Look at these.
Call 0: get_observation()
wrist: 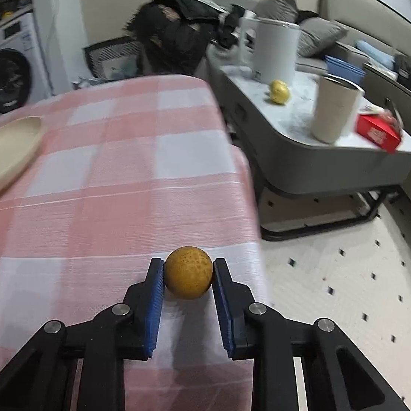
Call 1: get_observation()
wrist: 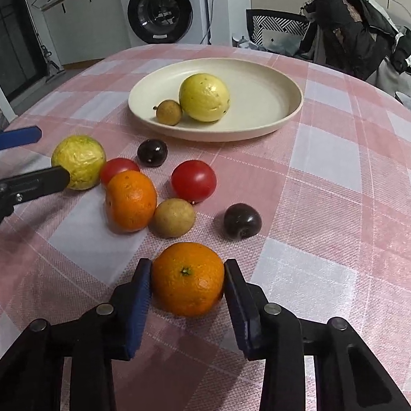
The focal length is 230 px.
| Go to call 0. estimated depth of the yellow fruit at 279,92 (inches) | 18.0 |
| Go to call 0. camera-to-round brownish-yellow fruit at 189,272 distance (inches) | 3.9 |
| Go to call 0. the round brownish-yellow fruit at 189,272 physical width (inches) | 0.9 |
